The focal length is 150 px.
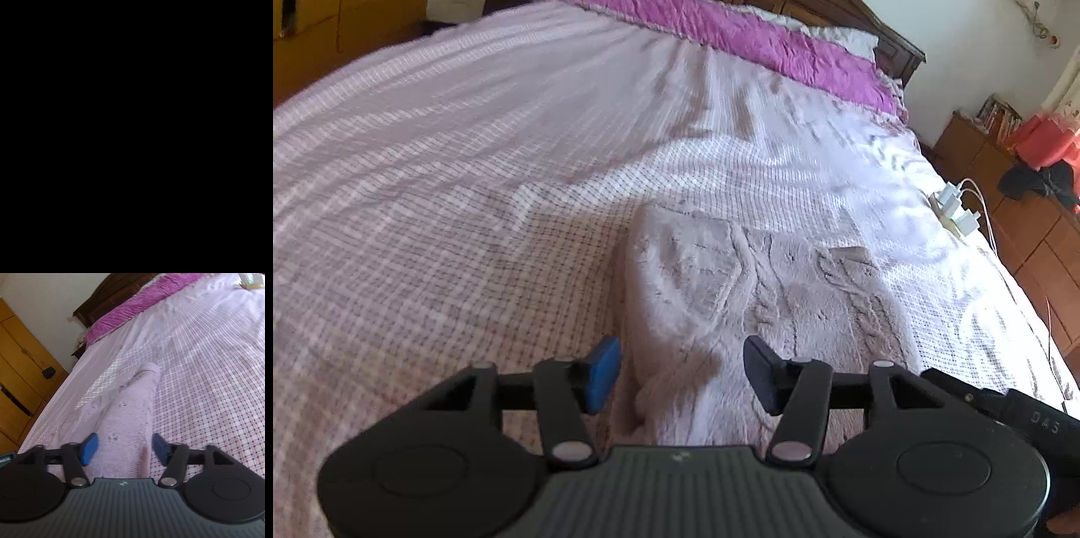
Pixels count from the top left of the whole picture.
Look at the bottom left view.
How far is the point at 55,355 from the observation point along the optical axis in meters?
2.408

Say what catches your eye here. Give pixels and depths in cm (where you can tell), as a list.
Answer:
- sweater (124,412)
- wooden wardrobe (2,371): 149.4 cm

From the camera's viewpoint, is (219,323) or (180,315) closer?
(219,323)

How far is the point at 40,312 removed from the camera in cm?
179.7

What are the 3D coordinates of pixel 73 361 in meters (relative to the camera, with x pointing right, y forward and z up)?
(-1.051, 2.479, 0.772)

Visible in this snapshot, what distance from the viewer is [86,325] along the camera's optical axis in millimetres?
1966

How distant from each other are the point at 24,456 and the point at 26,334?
2.873 meters

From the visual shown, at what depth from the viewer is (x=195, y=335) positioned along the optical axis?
1.112 feet

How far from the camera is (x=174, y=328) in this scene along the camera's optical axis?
0.460 meters

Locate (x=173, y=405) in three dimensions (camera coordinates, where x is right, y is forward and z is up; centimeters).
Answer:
(6.4, 22.9, -0.1)

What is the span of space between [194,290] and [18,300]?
269.3 centimetres

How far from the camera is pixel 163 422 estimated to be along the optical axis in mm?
220

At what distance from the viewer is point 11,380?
1595 mm

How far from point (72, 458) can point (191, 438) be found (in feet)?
0.470

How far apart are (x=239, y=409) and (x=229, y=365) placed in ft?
0.296

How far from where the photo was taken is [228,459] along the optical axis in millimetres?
67

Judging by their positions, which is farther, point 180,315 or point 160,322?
point 160,322

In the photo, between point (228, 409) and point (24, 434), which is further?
point (24, 434)
